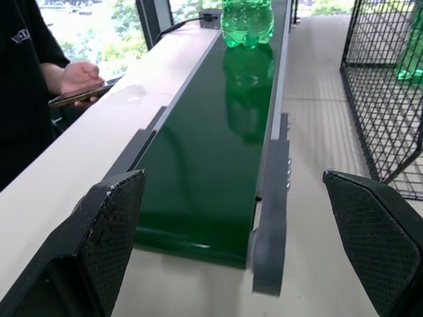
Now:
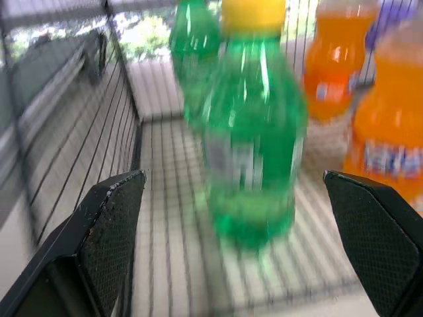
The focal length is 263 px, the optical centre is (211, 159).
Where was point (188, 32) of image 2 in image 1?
out of view
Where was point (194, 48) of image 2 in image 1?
out of view
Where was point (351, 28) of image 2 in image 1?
out of view
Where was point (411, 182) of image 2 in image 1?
out of view
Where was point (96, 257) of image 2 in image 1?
on the gripper
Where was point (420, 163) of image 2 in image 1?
out of view
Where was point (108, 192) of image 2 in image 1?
on the gripper
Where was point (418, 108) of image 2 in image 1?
out of view
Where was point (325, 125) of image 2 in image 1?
out of view
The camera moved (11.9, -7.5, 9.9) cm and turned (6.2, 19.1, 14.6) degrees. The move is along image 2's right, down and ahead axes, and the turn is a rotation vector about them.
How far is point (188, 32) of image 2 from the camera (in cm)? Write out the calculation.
In image 1: out of view, so can't triangulate
Estimated depth: about 24.1 cm
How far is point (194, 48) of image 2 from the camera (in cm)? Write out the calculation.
In image 1: out of view, so can't triangulate
Estimated depth: about 24.6 cm
